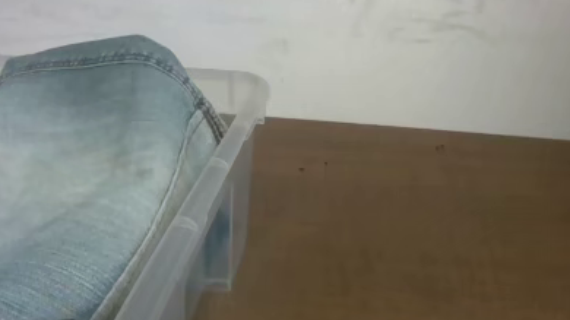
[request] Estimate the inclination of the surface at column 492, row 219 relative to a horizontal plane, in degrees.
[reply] Around 0 degrees
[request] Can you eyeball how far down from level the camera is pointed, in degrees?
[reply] Around 28 degrees
